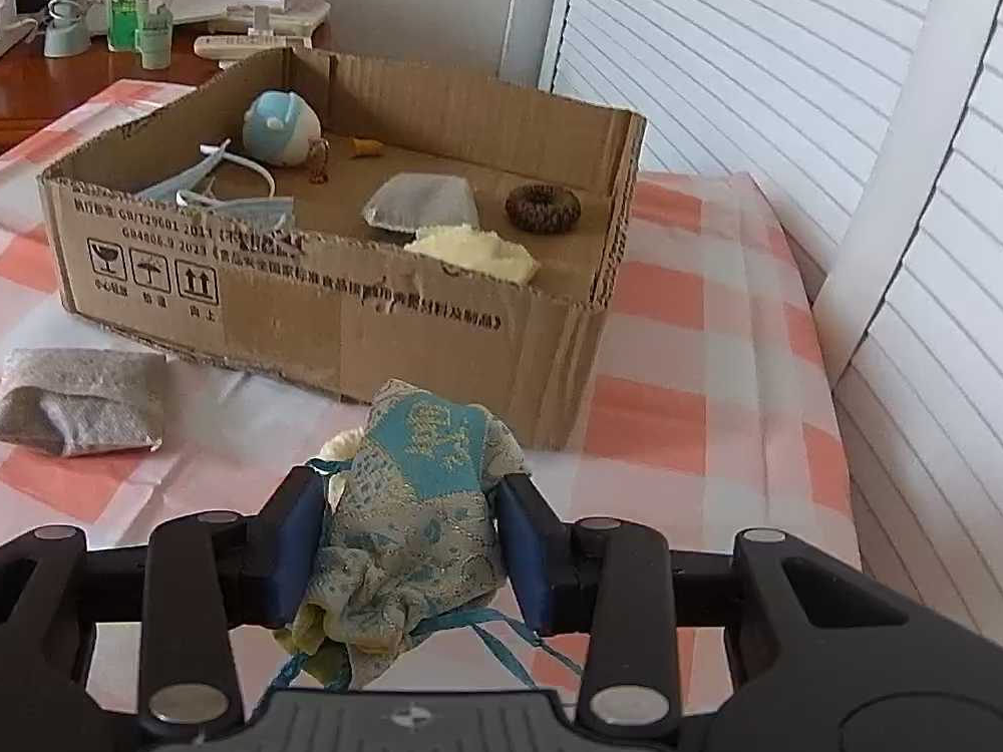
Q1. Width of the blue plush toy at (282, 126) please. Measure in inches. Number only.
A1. 1.9

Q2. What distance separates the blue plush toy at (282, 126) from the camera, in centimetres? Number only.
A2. 43.8

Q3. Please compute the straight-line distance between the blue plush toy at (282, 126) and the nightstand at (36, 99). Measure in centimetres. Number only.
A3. 44.0

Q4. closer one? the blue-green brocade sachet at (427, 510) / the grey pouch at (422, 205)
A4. blue-green brocade sachet

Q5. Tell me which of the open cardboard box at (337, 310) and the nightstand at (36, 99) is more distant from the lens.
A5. nightstand

